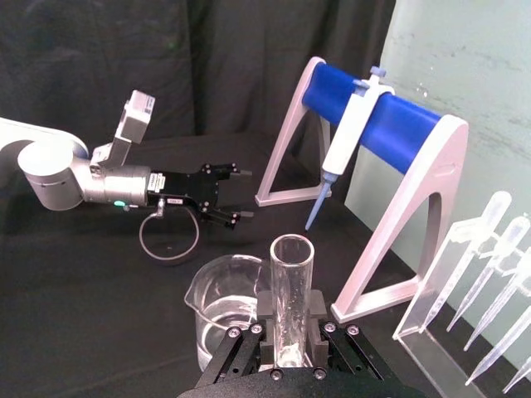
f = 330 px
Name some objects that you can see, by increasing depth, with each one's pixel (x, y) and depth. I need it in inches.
1. white and blue pipette: [518, 228], 11.0 in
2. clear acrylic rack: [471, 253], 12.8 in
3. blue and white rack: [429, 148], 12.8 in
4. clear glass beaker: [222, 295], 14.8 in
5. white and blue pipette: [362, 102], 15.4 in

